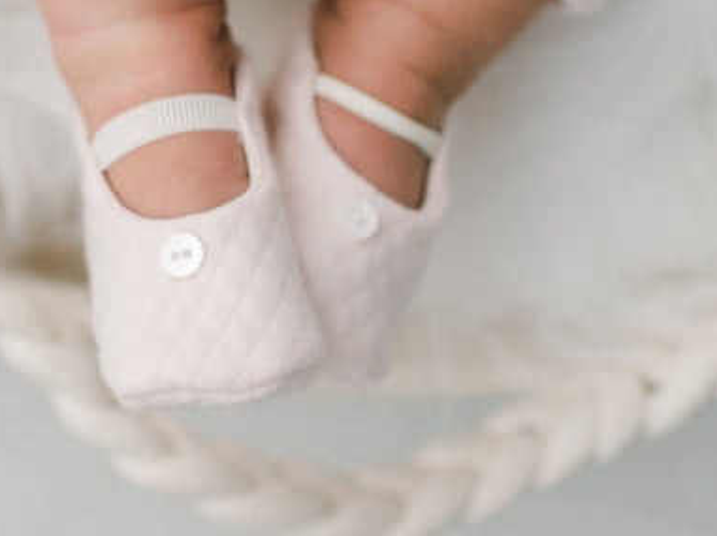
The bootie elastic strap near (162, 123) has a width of 9 millimetres.
